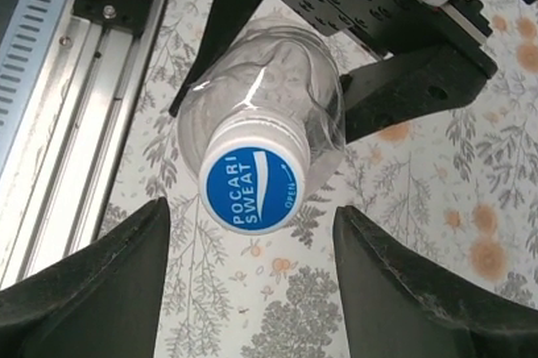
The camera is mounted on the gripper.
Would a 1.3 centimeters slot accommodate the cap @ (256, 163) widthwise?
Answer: No.
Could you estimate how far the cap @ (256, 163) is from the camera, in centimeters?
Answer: Looks like 13.7 centimeters.
